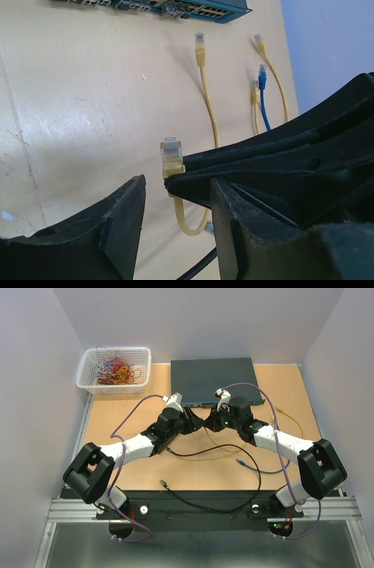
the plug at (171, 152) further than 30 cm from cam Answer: nope
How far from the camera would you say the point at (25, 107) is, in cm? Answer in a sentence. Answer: That's 21.6 cm.
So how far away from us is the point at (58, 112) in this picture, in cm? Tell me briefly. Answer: Somewhere near 23.4 cm.
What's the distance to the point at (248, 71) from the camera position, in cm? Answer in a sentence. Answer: It's about 48.1 cm away.
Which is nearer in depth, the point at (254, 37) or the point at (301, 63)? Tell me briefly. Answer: Looks like the point at (254, 37).
